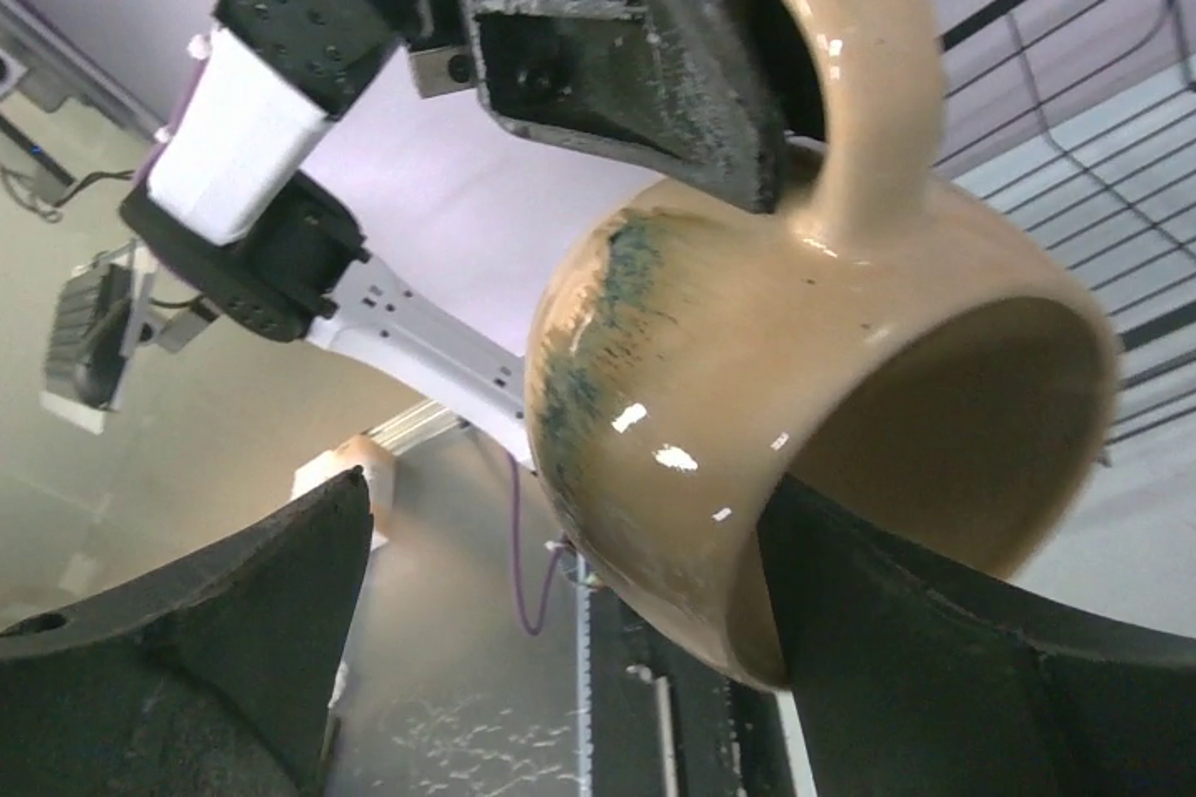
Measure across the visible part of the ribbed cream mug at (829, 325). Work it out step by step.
Actual size ≈ 8.5 cm
Opposite edges: (545, 486), (1011, 224)
Size in the image = √((1011 − 545)² + (486 − 224)²) = 535 px
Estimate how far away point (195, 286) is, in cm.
43.9
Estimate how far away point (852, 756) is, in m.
0.098
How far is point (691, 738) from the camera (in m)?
0.500
